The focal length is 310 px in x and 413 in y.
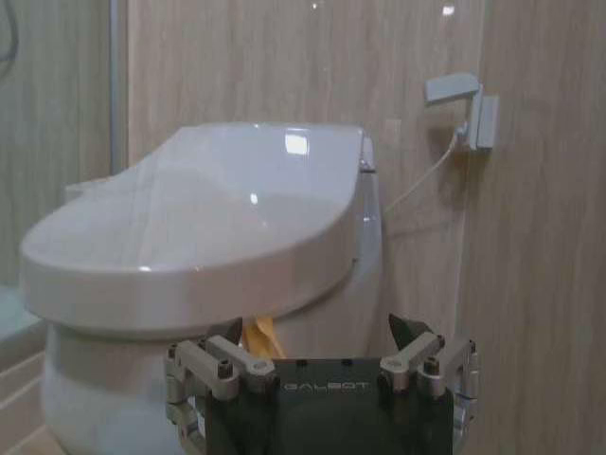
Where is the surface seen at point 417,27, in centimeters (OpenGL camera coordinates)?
(26.8, 38.5, -75.6)

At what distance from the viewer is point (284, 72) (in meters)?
0.821

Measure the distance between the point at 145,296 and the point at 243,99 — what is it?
692 millimetres

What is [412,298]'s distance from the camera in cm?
82.5

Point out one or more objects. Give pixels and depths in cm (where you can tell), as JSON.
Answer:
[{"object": "tag", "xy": [260, 334], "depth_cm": 27.3}, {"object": "lid", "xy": [198, 218]}]

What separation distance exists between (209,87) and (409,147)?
559mm

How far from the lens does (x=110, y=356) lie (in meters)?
0.243

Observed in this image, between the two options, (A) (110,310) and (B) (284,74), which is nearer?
(A) (110,310)

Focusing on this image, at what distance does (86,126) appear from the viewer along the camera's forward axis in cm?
87.2

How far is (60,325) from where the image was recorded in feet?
0.776

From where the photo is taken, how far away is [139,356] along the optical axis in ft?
0.787

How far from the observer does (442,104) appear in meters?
0.757

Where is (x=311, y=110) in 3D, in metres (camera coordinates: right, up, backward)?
(0.009, 0.248, -0.819)

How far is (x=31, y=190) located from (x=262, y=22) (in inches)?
26.30

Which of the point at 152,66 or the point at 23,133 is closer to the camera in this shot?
the point at 23,133

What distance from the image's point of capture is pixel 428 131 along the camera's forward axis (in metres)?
0.772

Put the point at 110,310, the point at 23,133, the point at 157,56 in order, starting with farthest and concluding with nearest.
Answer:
the point at 157,56, the point at 23,133, the point at 110,310

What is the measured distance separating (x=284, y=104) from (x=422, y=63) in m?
0.360
